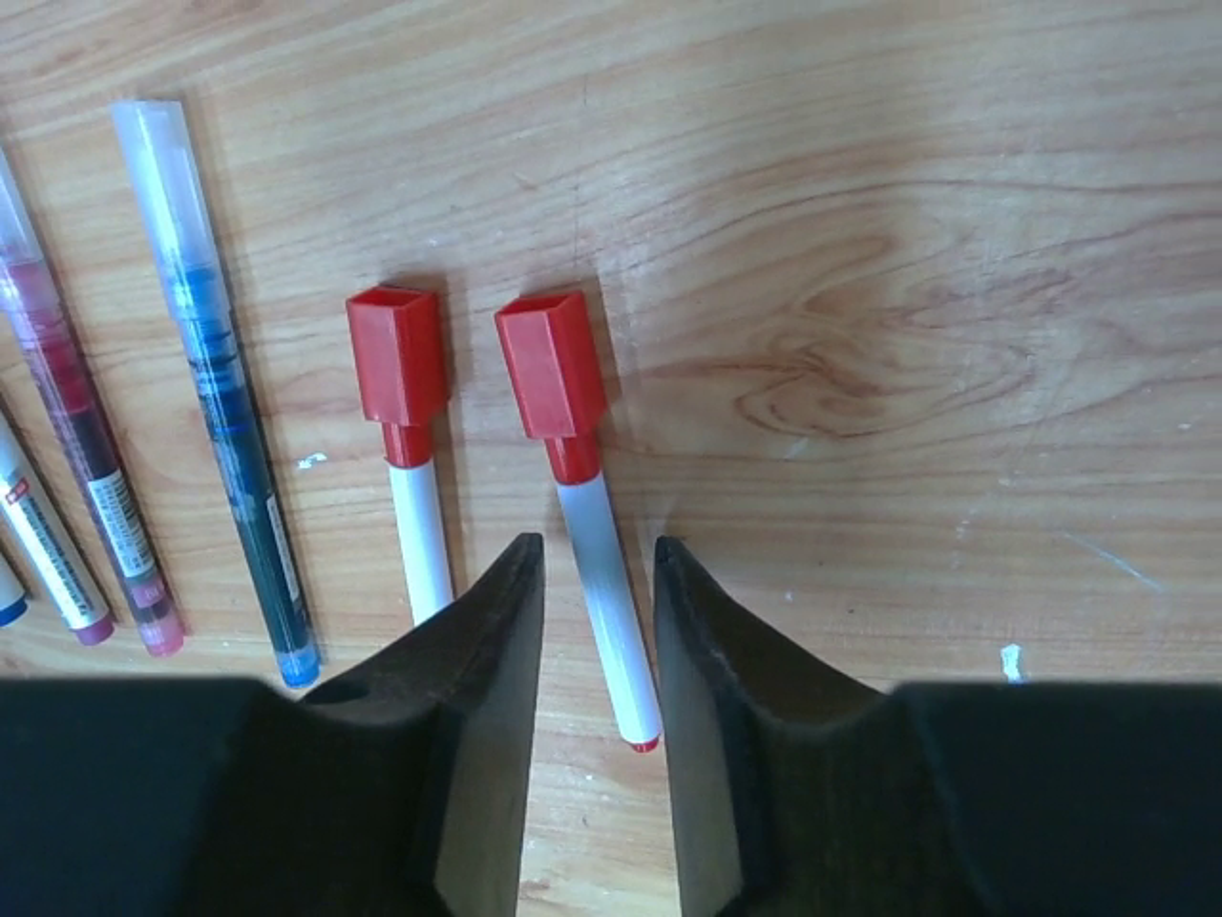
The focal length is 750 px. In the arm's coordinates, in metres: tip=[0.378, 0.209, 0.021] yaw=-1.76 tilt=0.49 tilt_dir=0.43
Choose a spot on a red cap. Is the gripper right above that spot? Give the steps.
Red cap: pixel (392, 319)
Where the gripper would land: (573, 551)
Gap right in the image: about -0.030 m
Gap up in the image: about 0.046 m
Image right, in the arm's axes = (cos(yaw), sin(yaw)) = (cos(-1.76), sin(-1.76)) = (-0.188, -0.982)
Image up, in the arm's axes = (-sin(yaw), cos(yaw)) = (0.982, -0.188)
Move = gap right * image right + gap up * image up = -0.030 * (-0.188, -0.982) + 0.046 * (0.982, -0.188) = (0.051, 0.021) m
Target = tip + move = (0.378, 0.209) + (0.051, 0.021) = (0.429, 0.230) m
Length of the move = sqrt(0.051^2 + 0.021^2) = 0.055 m
Lined up (within 0.02 m)? 0.055 >= 0.02, so no
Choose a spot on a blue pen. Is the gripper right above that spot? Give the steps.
Blue pen: pixel (155, 138)
Where the gripper would land: (573, 551)
Gap right in the image: about -0.078 m
Gap up in the image: about 0.075 m
Image right, in the arm's axes = (cos(yaw), sin(yaw)) = (cos(-1.76), sin(-1.76)) = (-0.188, -0.982)
Image up, in the arm's axes = (-sin(yaw), cos(yaw)) = (0.982, -0.188)
Move = gap right * image right + gap up * image up = -0.078 * (-0.188, -0.982) + 0.075 * (0.982, -0.188) = (0.088, 0.062) m
Target = tip + move = (0.378, 0.209) + (0.088, 0.062) = (0.466, 0.271) m
Length of the move = sqrt(0.088^2 + 0.062^2) = 0.108 m
Lined up (within 0.02 m)? 0.108 >= 0.02, so no
